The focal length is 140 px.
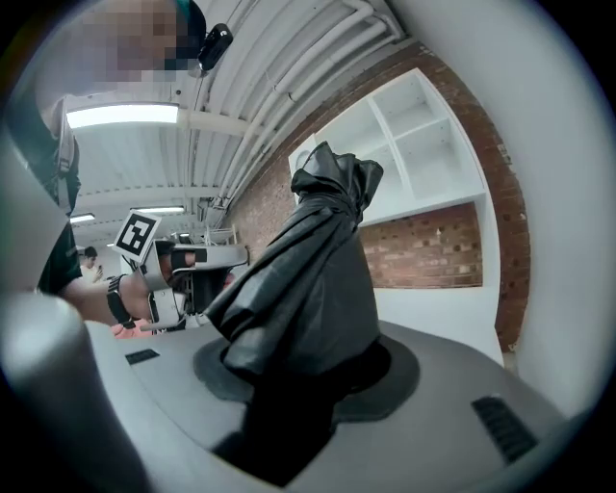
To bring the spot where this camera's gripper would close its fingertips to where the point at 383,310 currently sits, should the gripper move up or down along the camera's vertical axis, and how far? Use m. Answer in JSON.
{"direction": "down", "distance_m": 0.328}

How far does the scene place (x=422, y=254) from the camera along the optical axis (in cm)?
72.5

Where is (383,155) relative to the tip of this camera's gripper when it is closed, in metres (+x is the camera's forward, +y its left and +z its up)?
(0.513, -0.391, 0.501)

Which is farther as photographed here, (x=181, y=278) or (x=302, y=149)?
(x=302, y=149)

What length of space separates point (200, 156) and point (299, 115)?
1.782m

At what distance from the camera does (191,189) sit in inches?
100.69

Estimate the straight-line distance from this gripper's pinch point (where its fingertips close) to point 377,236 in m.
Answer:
0.954

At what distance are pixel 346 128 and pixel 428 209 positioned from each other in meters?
0.693

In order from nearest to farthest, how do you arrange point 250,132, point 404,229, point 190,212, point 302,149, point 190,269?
point 190,269, point 404,229, point 302,149, point 250,132, point 190,212

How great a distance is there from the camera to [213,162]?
209.1 centimetres

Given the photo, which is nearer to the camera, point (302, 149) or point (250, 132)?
point (302, 149)

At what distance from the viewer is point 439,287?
0.653 metres

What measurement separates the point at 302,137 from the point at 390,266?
4.880 ft

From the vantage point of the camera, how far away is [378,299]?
87.6 centimetres

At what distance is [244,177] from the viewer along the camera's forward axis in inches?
84.83

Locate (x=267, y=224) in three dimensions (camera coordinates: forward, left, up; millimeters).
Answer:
(2060, 595, 276)

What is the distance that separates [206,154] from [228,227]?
242.6 centimetres

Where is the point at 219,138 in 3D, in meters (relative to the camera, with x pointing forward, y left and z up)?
(1.615, 1.260, 1.515)

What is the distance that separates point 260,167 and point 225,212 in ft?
7.473

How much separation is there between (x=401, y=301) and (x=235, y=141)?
2.702 m

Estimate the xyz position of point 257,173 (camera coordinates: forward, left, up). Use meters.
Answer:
(2.183, 0.830, 1.153)

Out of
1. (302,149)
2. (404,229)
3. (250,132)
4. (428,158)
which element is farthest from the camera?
(250,132)

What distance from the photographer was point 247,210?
2617 mm

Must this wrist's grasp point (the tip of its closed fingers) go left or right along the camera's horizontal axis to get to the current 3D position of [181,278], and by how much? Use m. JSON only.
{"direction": "left", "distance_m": 0.181}

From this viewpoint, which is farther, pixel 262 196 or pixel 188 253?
pixel 262 196

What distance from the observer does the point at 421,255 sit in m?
0.730

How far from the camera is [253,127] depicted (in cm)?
122.0
